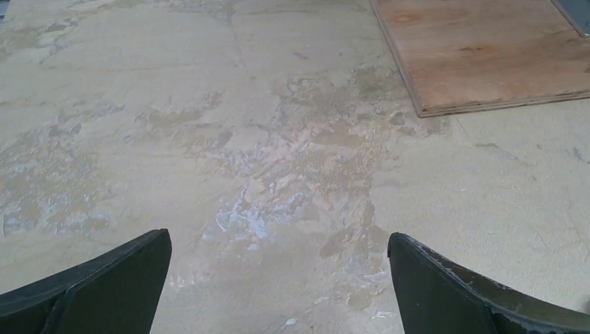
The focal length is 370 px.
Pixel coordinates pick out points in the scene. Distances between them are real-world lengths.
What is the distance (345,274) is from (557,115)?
0.746ft

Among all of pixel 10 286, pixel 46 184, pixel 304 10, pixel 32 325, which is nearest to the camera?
pixel 32 325

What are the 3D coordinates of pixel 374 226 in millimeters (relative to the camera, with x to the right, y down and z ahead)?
(54, 41, 250)

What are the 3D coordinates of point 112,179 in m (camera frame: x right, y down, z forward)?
(-0.134, 0.009, 0.271)

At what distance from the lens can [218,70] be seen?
331 mm

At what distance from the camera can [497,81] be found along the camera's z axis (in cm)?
30.5

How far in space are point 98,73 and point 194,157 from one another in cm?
13.4

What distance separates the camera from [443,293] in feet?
0.305

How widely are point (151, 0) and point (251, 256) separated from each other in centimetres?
30.0

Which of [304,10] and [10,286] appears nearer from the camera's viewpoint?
[10,286]

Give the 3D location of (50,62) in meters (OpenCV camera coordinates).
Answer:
(-0.223, -0.096, 0.338)

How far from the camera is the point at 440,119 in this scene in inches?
11.79

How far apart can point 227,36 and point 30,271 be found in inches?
9.89

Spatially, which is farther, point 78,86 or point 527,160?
point 78,86

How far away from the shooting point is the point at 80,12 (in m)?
0.377

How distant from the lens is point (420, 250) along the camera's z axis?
11.8 centimetres

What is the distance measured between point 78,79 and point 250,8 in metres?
0.176

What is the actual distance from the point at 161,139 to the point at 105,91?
7.8 centimetres

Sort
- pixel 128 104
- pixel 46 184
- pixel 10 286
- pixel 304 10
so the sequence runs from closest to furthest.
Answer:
pixel 10 286
pixel 46 184
pixel 128 104
pixel 304 10

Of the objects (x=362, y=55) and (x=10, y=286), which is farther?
(x=362, y=55)

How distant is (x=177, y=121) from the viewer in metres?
0.300

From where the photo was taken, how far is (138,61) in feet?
1.109

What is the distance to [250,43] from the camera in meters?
0.351
